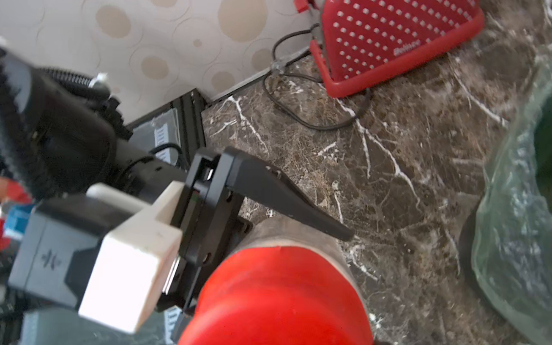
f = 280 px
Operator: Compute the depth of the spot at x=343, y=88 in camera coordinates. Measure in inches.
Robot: The spot at x=343, y=88 sits about 21.1 inches away.
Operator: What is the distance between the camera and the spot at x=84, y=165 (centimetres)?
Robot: 17.2 centimetres, roughly.
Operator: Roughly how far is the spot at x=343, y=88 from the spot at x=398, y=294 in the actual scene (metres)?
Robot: 0.340 metres or so.
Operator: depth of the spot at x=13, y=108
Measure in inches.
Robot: Approximately 4.0 inches.
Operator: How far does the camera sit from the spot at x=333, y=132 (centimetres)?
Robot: Roughly 54.0 centimetres.
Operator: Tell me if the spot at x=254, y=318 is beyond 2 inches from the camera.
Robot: yes
